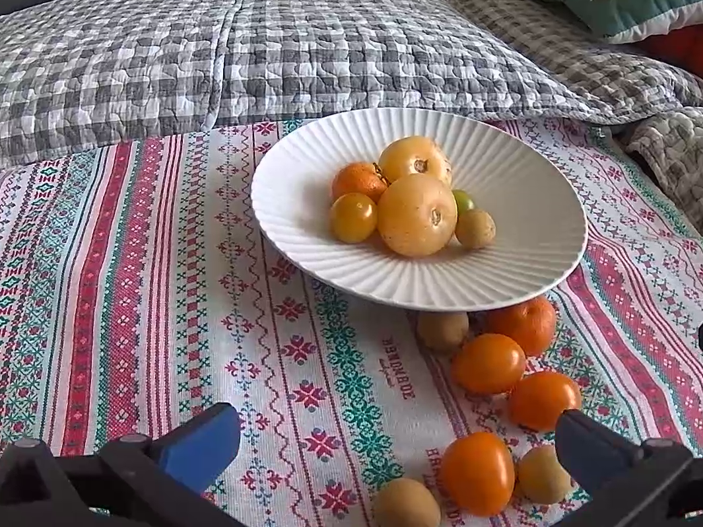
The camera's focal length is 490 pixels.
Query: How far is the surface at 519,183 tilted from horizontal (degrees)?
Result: 29 deg
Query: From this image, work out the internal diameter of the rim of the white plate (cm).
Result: 20.0cm
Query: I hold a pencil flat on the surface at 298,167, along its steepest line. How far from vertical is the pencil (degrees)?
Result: 64 deg
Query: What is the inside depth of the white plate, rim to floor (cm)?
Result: 3.5cm
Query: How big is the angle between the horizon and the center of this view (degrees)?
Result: 45 deg
